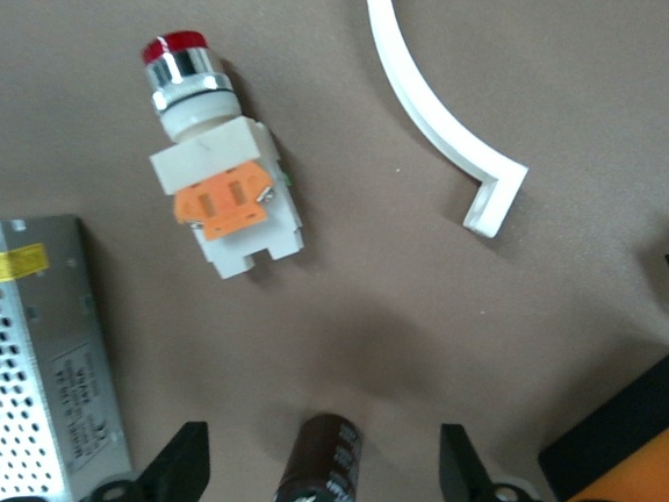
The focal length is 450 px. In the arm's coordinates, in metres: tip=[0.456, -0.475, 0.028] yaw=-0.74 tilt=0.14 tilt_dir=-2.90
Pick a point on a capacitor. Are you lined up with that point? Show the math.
Capacitor: at (316, 494)
Spot straight below the gripper: (323, 454)
Gap right in the picture ≈ 0.000 m
Gap up in the picture ≈ -0.004 m
Picture right, in the arm's axes = (cos(yaw), sin(yaw)) = (cos(-0.74), sin(-0.74)) = (0.738, -0.674)
Picture up, in the arm's axes = (-sin(yaw), cos(yaw)) = (0.674, 0.738)
Move = gap right × picture right + gap up × picture up = 0.000 × (0.738, -0.674) + (-0.004) × (0.674, 0.738) = (-0.003, -0.003) m
Goal = tip + move = (0.456, -0.475) + (-0.003, -0.003) = (0.453, -0.478) m
Length of the move = √((-0.003)² + (-0.003)²) = 0.004 m
Lined up (within 0.02 m)? 0.004 < 0.02, so yes
